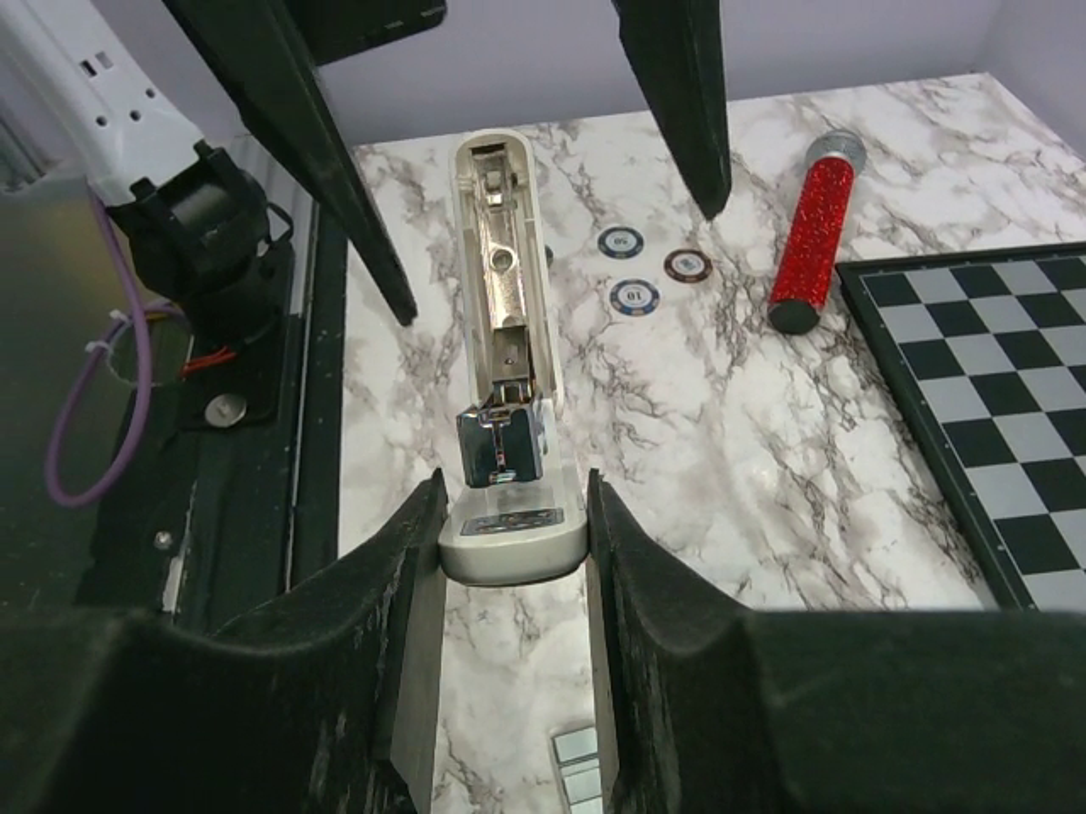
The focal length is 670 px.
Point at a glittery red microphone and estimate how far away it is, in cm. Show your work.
Location: (835, 156)
Opposite edges: (794, 225), (839, 238)
Span in pixels = √((839 - 794)² + (238 - 225)²) = 47 px
Physical span ≈ 3.7 cm
Depth = focal length · physical span / span in pixels = 670 · 3.7 / 47 = 52.7 cm
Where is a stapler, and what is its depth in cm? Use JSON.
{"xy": [515, 529], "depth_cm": 12.2}
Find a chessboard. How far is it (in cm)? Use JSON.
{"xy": [974, 334], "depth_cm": 47.9}
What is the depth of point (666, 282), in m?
0.551
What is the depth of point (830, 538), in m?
0.413
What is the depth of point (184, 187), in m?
0.411
